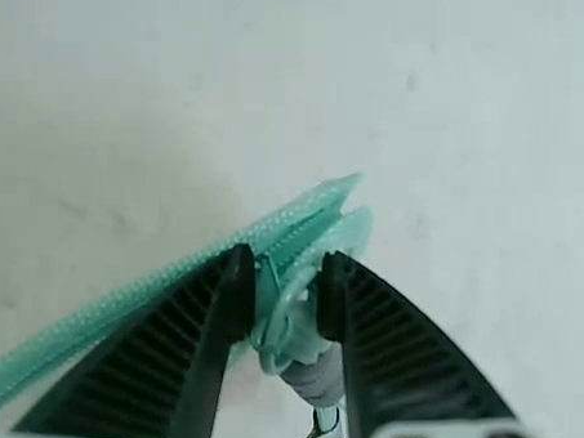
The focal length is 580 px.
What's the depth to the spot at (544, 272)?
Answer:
12.4 inches
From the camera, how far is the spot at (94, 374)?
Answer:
3.8 inches
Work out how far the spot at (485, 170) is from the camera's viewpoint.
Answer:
12.5 inches
